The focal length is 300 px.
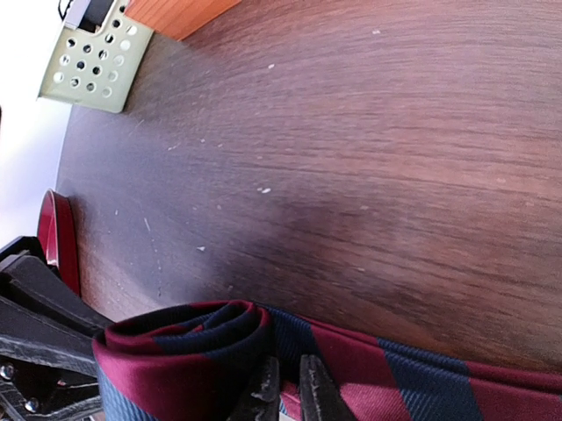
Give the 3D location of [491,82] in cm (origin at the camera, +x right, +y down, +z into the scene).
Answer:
(6.3, -3.9, 7.1)

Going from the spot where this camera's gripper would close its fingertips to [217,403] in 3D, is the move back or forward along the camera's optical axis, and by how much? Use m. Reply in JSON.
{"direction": "back", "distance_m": 0.021}

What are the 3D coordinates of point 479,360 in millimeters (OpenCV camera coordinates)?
(56, 44, 65)

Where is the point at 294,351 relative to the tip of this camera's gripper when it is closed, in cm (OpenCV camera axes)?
(0.2, -0.4, 0.6)

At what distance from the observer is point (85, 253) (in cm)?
26.6

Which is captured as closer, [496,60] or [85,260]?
[496,60]

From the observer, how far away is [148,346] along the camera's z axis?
0.219 feet

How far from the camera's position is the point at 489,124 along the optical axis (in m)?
0.07

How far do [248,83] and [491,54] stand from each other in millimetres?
106

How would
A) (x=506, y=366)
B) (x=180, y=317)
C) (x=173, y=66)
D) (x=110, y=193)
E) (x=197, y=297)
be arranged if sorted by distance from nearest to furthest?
(x=506, y=366), (x=180, y=317), (x=197, y=297), (x=173, y=66), (x=110, y=193)

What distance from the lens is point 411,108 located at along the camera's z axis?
87 mm

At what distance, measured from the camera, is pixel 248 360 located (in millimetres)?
82

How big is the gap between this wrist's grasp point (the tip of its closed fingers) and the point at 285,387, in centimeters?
1.4

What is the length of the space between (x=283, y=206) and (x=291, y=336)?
48mm

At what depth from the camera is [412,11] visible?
0.286 feet

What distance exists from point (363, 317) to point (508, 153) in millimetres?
68

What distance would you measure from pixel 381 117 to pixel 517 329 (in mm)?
79

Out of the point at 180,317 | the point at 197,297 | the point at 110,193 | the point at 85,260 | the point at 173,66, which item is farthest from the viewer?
the point at 85,260

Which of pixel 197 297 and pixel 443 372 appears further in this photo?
pixel 197 297

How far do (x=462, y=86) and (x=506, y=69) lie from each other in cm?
1.6

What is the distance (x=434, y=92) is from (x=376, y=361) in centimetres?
8.6

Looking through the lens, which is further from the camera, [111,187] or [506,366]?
[111,187]

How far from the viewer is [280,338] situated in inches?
3.98

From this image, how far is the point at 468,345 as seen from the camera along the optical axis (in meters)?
0.07

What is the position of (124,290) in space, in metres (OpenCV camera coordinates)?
(-0.120, 0.062, 0.196)

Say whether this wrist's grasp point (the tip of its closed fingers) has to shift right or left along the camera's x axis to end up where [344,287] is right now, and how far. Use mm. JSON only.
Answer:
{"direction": "right", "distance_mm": 18}

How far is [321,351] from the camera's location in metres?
0.09
